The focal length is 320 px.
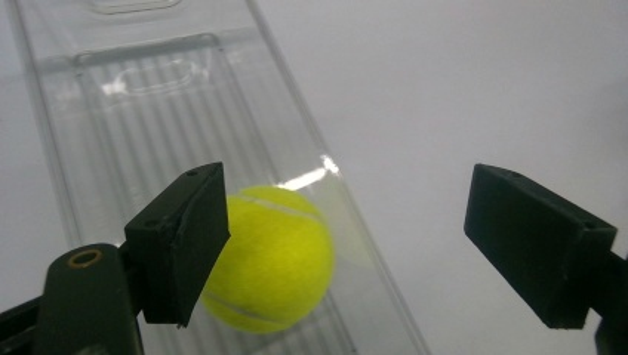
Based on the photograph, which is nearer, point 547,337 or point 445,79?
point 547,337

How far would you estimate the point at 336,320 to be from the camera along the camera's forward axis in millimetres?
194

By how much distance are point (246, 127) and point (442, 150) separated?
0.154 m

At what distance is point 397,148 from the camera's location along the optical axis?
24.7 centimetres

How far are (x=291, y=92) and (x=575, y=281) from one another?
207 millimetres

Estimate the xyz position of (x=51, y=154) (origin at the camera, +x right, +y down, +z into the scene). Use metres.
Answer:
(-0.156, -0.014, 0.188)

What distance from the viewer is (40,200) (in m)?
0.179

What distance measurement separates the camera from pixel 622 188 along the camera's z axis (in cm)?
29.7

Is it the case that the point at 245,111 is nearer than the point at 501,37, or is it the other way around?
the point at 245,111

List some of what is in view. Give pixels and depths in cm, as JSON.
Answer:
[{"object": "ribbed tray floor", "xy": [150, 104], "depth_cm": 21.3}, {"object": "ball", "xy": [270, 266], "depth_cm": 13.4}]

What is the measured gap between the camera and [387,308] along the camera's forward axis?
0.203 m

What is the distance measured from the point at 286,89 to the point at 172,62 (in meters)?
0.083

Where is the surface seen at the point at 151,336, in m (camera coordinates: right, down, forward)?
(-0.086, 0.085, 0.170)

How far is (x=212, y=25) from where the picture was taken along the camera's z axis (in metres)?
0.246

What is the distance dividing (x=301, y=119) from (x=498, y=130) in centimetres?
17.7

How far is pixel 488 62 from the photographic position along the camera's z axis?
31.0 cm

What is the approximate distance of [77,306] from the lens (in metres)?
0.052

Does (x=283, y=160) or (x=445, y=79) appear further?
(x=445, y=79)
